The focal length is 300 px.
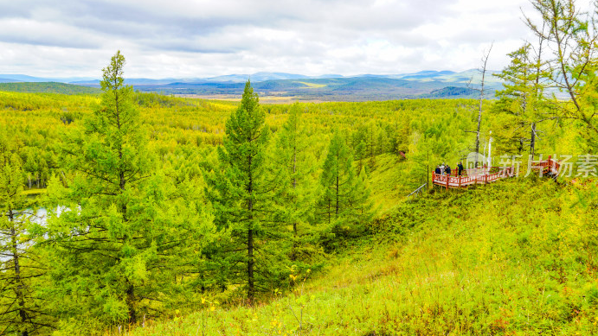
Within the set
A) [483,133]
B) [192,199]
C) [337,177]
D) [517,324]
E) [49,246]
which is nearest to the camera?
[517,324]

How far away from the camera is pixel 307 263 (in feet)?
65.8

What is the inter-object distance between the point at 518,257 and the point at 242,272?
11.9 meters

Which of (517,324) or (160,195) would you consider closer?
(517,324)

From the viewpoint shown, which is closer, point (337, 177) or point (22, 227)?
point (22, 227)

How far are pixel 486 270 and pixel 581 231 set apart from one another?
5761mm

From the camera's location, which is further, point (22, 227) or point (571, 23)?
point (22, 227)

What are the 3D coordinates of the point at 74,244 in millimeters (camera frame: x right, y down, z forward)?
(-7589, 2585, 10550)

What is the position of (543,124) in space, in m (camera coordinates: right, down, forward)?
(19.27, -3.41, 22.75)

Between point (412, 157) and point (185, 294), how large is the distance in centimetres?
2376

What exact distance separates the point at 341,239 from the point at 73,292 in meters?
18.5

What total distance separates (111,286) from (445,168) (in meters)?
24.8

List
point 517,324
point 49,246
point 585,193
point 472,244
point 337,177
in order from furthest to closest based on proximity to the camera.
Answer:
1. point 337,177
2. point 472,244
3. point 49,246
4. point 585,193
5. point 517,324

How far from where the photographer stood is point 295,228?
21434mm

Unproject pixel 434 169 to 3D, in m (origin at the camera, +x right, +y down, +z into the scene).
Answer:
(13.26, 0.17, 28.76)

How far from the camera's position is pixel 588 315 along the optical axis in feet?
14.3

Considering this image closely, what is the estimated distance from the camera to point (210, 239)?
1158 cm

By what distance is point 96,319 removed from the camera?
11.0 m

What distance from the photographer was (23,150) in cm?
7929

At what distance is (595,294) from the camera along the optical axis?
4.82 metres

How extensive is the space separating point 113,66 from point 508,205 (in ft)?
66.7

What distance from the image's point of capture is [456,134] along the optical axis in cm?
4349

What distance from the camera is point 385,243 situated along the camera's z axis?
20.3 metres
